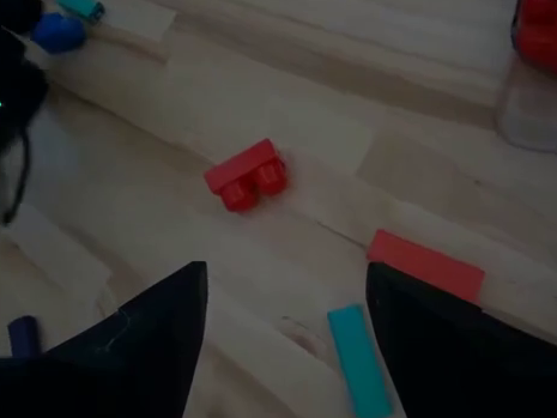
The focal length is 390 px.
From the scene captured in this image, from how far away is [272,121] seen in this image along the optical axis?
14.23 inches

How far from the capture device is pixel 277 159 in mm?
322

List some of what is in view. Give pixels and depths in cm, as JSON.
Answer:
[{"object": "flat red bar", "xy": [425, 265], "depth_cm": 28.2}, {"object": "teal bar", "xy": [358, 362], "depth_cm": 27.8}]

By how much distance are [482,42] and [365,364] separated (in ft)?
0.872

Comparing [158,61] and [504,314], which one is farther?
[158,61]

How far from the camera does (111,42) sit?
1.486 feet

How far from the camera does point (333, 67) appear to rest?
0.356m

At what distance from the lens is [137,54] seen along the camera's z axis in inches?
17.16

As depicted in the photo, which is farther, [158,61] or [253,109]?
[158,61]

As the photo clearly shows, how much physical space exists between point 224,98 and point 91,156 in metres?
0.166

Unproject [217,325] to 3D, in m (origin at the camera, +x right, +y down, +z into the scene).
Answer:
(-0.052, 0.099, 0.330)

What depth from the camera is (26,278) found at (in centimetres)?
40.7

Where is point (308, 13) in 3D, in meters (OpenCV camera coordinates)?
(0.028, -0.188, 0.378)

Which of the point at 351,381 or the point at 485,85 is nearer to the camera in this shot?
the point at 351,381

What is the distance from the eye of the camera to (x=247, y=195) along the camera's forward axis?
32.8 centimetres

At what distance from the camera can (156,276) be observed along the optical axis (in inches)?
14.15

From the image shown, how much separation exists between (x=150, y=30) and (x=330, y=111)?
0.244 metres
